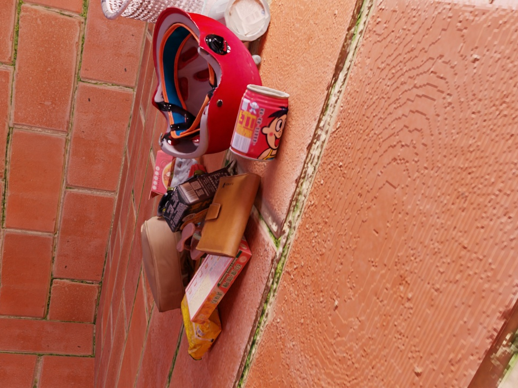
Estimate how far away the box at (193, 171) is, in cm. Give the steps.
Endpoints: (203, 161), (179, 241)
Physical size ≈ 19.1 cm
Apparent size = √((203 − 179)² + (241 − 161)²) = 84 px
Focal length ≈ 500 px
Depth = focal length × physical size / apparent size = 500 × 19.1 / 84 = 113.7 cm
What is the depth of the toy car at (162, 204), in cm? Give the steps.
Endpoints: (157, 212), (204, 166)
Physical size ≈ 13.6 cm
Apparent size = √((204 − 157)² + (212 − 166)²) = 66 px
Depth = focal length × physical size / apparent size = 500 × 13.6 / 66 = 103.0 cm
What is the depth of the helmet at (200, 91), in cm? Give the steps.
Endpoints: (195, 13), (195, 158)
Physical size ≈ 23.4 cm
Apparent size = 158 − 13 = 145 px
Depth = focal length × physical size / apparent size = 500 × 23.4 / 145 = 80.7 cm
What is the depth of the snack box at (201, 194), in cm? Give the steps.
Endpoints: (164, 218), (231, 167)
Physical size ≈ 15.0 cm
Apparent size = √((231 − 164)² + (218 − 167)²) = 84 px
Depth = focal length × physical size / apparent size = 500 × 15.0 / 84 = 89.3 cm
